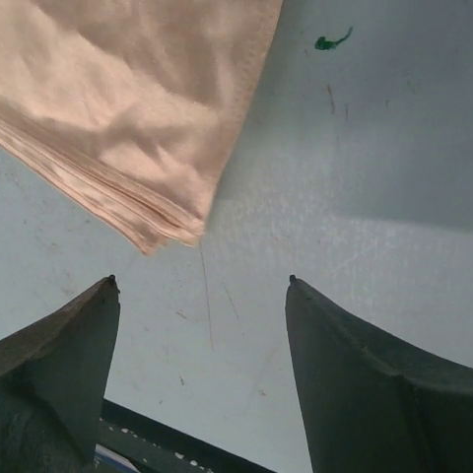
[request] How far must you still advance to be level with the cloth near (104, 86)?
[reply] 3.6 inches
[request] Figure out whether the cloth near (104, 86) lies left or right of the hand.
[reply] left
